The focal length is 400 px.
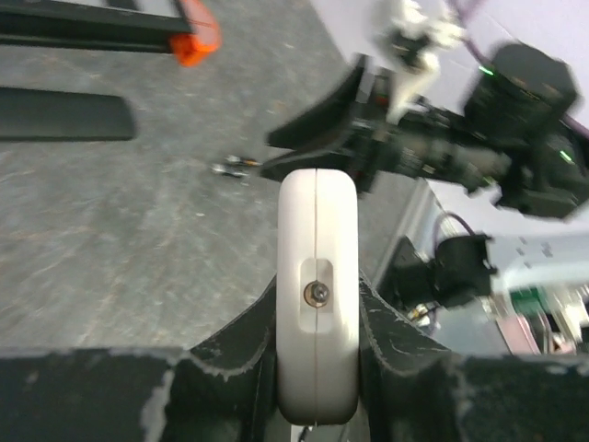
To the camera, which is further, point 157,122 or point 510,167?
point 157,122

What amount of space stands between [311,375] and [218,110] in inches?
15.84

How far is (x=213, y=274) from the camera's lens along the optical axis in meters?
0.373

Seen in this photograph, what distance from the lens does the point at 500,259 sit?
1.553 feet

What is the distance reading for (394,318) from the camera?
92 millimetres

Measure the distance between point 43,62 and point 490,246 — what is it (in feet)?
1.641

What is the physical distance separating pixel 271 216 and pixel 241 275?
84 mm

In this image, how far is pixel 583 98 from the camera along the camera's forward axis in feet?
1.986

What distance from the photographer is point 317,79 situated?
61.7 centimetres

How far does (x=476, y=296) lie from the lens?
48.6 cm

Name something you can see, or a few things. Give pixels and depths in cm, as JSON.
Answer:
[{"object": "remote", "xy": [317, 230], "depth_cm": 8.6}, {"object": "batteries", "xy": [233, 166], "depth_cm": 43.1}]

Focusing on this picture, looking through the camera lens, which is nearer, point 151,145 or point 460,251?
point 151,145

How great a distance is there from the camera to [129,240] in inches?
12.81

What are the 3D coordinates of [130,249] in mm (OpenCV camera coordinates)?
(-129, 22, 325)

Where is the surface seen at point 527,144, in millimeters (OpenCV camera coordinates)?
(181, -60, 294)

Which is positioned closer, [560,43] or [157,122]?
[157,122]

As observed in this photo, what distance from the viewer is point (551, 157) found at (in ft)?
0.995

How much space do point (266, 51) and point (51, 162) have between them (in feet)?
1.092
